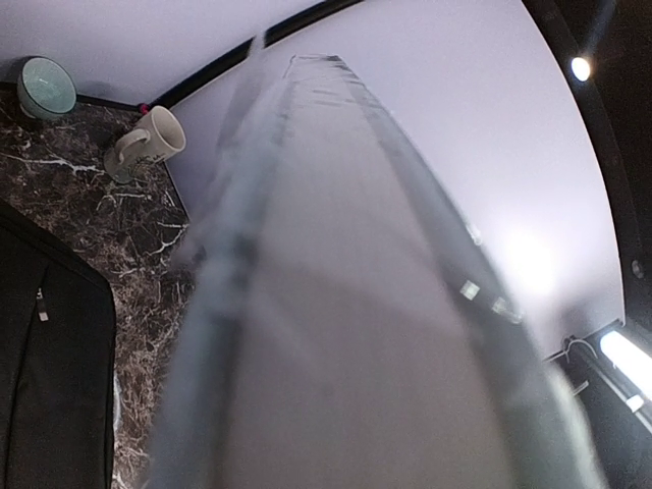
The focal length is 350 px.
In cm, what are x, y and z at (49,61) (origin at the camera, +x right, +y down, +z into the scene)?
(-42.4, -29.1, 38.6)

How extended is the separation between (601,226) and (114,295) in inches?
40.72

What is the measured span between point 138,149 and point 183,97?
1.104 ft

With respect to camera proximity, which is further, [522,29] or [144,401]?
[522,29]

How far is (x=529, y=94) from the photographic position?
0.646 m

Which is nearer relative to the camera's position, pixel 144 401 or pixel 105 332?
pixel 105 332

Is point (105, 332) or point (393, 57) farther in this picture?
point (393, 57)

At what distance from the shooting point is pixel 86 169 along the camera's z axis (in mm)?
492

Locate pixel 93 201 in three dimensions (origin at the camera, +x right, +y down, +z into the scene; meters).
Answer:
(-0.367, -0.073, 0.489)

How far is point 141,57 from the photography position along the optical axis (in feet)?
1.825

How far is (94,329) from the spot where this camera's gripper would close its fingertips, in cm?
33.4

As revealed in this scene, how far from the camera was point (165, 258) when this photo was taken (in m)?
0.625

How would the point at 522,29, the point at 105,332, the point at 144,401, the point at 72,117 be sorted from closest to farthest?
1. the point at 105,332
2. the point at 144,401
3. the point at 72,117
4. the point at 522,29

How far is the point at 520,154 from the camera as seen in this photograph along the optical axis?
2.222 ft

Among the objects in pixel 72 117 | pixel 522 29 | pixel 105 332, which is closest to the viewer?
pixel 105 332

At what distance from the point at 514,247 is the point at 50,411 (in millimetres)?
865

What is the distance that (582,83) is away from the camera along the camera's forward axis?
176.7 centimetres

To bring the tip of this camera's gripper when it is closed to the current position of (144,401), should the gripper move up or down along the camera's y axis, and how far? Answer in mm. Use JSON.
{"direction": "down", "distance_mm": 171}

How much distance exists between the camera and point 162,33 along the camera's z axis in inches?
20.44

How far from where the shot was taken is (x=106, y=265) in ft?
1.554

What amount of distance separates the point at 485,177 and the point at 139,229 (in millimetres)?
716

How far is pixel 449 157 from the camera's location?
0.710m

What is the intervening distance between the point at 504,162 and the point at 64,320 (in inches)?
32.59

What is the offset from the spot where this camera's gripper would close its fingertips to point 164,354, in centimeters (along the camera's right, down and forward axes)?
(-25.1, 12.2, 42.3)

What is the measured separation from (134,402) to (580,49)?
2.972 metres

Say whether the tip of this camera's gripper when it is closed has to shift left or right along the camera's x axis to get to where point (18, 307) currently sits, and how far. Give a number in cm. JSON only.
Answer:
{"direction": "left", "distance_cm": 28.0}

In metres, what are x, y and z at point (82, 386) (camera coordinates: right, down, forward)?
(-0.235, 0.140, 0.275)
